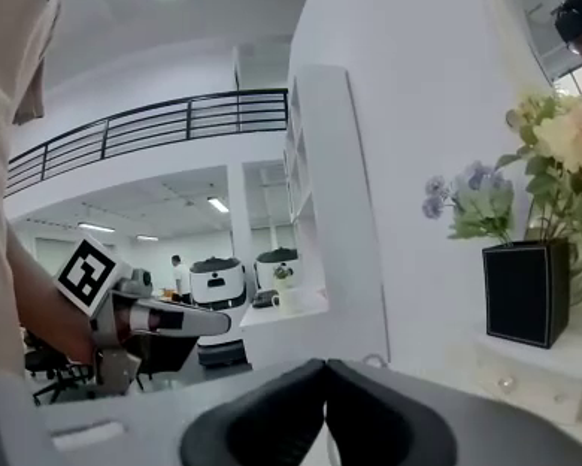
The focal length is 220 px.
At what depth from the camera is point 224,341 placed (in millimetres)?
2155

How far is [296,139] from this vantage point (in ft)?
4.10

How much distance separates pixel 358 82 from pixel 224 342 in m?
2.41

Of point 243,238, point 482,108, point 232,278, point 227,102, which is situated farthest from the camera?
point 227,102

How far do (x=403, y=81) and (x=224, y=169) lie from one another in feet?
10.21

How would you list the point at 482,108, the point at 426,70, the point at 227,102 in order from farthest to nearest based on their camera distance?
1. the point at 227,102
2. the point at 426,70
3. the point at 482,108

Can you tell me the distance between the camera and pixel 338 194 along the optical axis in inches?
37.45

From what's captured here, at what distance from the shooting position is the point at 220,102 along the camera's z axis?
11.277ft

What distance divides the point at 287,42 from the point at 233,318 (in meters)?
4.73

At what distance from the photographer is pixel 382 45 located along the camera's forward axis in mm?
650

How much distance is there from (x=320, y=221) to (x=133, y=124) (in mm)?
4090

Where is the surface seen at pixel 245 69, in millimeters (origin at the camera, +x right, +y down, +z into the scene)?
(-939, -3086, 3829)

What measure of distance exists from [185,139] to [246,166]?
1.05 meters

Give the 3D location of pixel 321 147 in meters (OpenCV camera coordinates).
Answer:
(0.130, -0.385, 0.972)

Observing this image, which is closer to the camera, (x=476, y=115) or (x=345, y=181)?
(x=476, y=115)

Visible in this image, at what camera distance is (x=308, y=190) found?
1.09 meters

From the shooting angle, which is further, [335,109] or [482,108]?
[335,109]

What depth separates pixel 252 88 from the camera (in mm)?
3754

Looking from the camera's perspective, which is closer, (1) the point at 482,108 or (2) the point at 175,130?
(1) the point at 482,108

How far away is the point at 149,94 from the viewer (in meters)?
3.49

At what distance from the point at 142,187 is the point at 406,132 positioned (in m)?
4.09

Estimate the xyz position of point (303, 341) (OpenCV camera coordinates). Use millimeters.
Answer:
(44, 450, 877)

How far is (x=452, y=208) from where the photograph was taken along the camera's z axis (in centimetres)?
35.2
